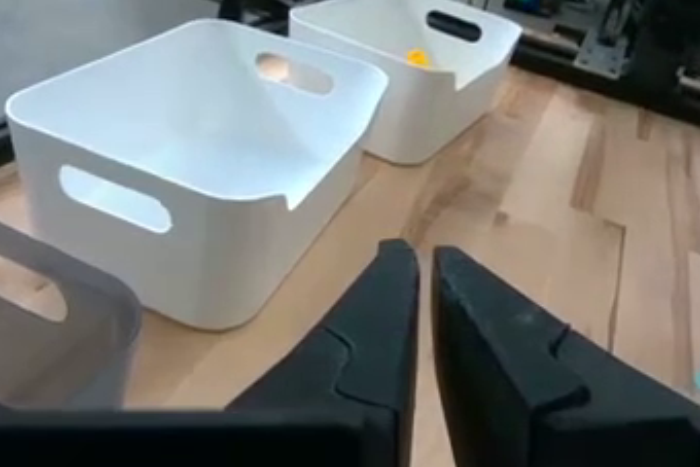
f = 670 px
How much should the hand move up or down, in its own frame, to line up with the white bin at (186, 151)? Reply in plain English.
It's 9.3 cm down.
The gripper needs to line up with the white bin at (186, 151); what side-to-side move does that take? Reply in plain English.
Something like 13.0 cm to the left.
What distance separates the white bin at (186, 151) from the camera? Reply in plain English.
It's roughly 44.6 cm from the lens.
